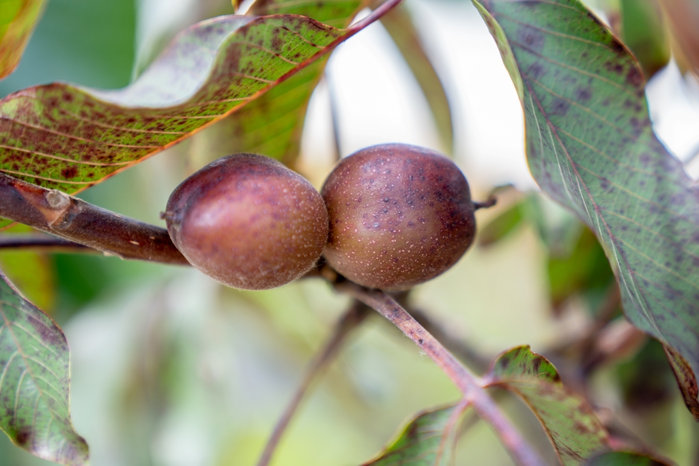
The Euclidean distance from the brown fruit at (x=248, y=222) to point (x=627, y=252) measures 0.105 meters.
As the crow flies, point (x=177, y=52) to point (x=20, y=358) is 0.099 meters.
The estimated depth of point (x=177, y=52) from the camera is 0.184 meters.
